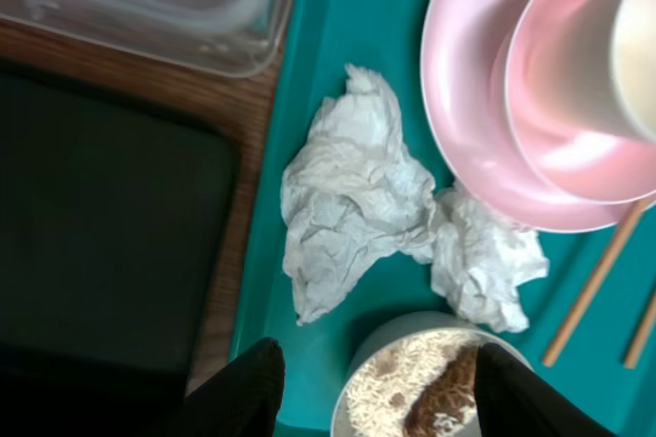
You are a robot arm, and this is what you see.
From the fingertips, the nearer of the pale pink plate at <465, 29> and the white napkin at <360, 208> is the white napkin.
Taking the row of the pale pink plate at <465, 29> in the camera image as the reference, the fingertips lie below it.
